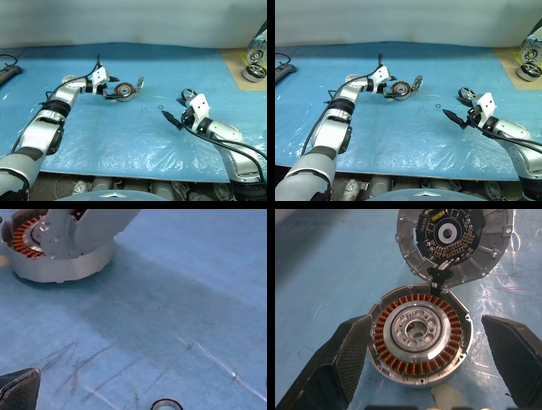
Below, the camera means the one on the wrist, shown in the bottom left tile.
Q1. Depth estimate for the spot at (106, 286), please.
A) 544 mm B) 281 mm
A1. B)

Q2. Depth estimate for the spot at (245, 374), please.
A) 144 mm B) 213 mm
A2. B)

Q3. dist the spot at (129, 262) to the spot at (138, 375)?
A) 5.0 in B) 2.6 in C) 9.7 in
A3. A)

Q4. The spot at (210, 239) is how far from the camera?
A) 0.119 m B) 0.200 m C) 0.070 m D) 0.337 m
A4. D)

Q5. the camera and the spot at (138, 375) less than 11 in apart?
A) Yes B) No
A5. A)

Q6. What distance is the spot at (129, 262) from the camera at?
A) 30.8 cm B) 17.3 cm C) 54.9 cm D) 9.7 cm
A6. A)

